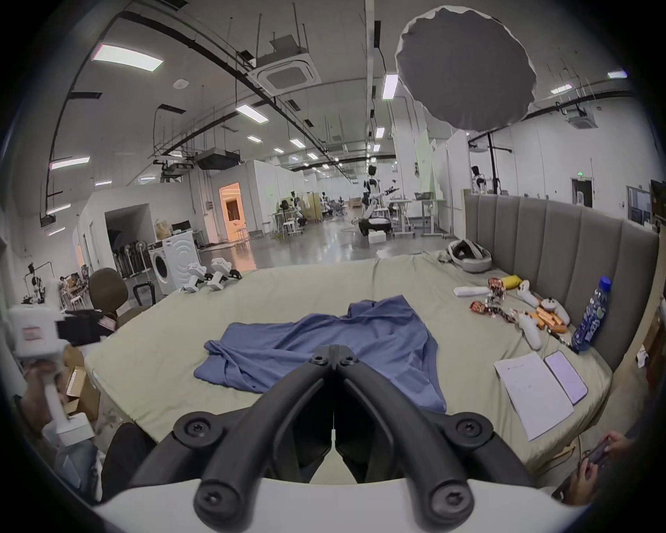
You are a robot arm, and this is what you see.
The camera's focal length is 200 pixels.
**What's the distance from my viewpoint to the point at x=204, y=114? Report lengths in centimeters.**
449 centimetres.

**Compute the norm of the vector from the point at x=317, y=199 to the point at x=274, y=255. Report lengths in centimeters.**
418 centimetres.

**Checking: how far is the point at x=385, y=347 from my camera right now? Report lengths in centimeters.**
45 centimetres.

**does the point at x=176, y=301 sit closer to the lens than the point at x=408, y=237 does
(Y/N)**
Y.

